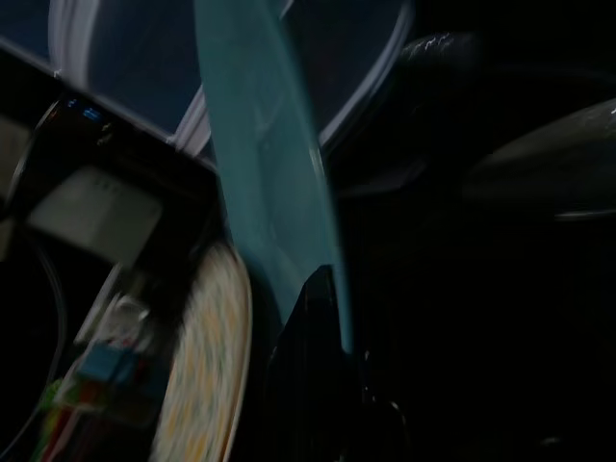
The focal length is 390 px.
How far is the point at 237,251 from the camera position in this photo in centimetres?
22.6

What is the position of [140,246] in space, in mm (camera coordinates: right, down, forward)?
(-226, 17, 508)

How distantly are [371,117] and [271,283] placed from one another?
0.570 ft

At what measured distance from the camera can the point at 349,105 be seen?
0.994 feet

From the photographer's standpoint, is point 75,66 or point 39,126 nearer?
point 75,66

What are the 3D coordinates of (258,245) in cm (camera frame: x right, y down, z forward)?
(-2.7, 0.6, 20.5)

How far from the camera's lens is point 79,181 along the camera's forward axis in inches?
18.54

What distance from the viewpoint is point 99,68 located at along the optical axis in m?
0.30

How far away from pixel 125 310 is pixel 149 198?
20.4cm

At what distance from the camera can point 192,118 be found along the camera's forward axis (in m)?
0.31

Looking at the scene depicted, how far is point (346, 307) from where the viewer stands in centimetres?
7.8

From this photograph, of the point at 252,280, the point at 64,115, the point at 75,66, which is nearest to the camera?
the point at 252,280

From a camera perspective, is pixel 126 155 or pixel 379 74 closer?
pixel 379 74

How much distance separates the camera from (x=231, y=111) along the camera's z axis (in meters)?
0.19

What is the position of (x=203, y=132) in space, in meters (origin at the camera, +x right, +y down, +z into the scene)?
(-0.087, -0.083, 0.314)

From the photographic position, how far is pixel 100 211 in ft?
1.58

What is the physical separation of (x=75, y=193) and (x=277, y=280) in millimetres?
404

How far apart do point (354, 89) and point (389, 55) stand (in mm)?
36

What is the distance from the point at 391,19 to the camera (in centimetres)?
29.2

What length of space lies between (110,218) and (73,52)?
0.829ft

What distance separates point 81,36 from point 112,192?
0.818 ft

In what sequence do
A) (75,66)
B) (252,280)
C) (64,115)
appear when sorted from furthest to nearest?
(64,115) > (75,66) > (252,280)

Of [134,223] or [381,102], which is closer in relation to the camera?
[381,102]
